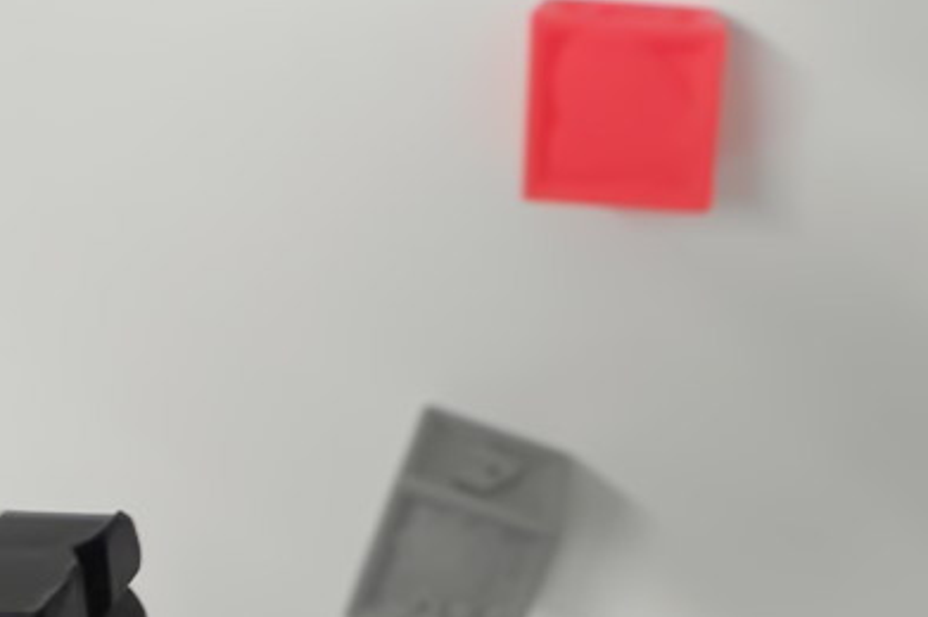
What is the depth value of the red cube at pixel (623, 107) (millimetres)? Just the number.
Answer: 337
